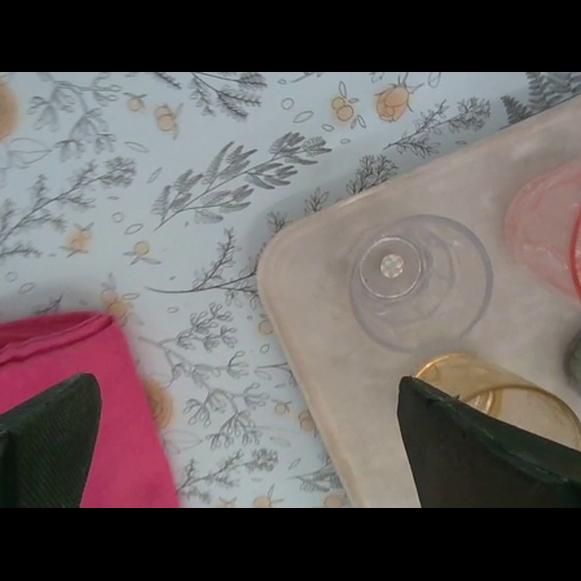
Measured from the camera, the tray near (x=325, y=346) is 12.3 in away.
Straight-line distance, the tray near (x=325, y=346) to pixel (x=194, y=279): 3.5 in.
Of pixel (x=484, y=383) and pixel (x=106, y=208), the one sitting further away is pixel (x=106, y=208).
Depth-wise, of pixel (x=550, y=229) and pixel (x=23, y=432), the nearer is pixel (x=23, y=432).
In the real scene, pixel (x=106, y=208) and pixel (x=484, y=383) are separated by 8.9 in, point to point.
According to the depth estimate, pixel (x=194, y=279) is 12.0 in from the camera.
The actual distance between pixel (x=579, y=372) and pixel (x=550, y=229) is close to 4.1 in.
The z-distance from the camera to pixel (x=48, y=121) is 11.3 in.
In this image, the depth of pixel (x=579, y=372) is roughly 11.7 in.
